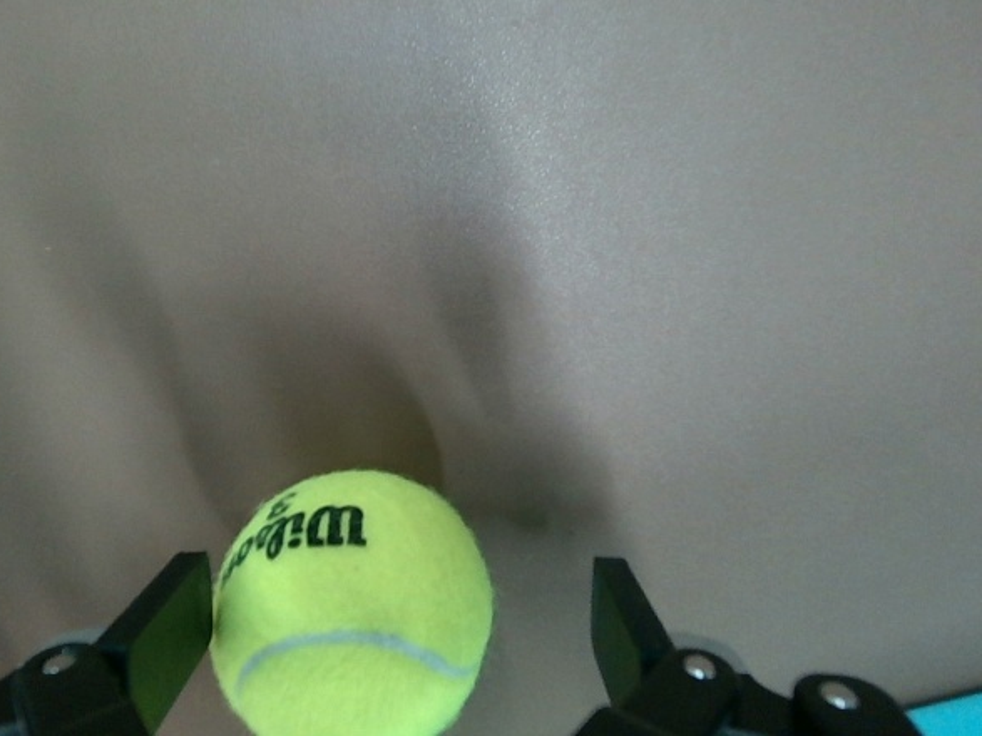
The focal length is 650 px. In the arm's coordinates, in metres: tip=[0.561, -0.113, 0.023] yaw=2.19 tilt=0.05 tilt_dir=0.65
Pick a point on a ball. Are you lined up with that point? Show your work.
Ball: at (353, 599)
Where the gripper would land: (408, 572)
Gap right in the image ≈ -0.010 m
Gap up in the image ≈ 0.011 m, after correcting for the viewing angle (in raw pixels, the point is below the landing spot)
Image right, in the arm's axes = (cos(yaw), sin(yaw)) = (cos(2.19), sin(2.19)) = (-0.580, 0.814)
Image up, in the arm's axes = (-sin(yaw), cos(yaw)) = (-0.814, -0.580)
Move = gap right × image right + gap up × image up = -0.010 × (-0.580, 0.814) + 0.011 × (-0.814, -0.580) = (-0.003, -0.015) m
New position = tip + move = (0.561, -0.113) + (-0.003, -0.015) = (0.558, -0.128) m
Length of the move = √((-0.003)² + (-0.015)²) = 0.015 m
Lined up (within 0.02 m)? 0.015 < 0.02, so yes
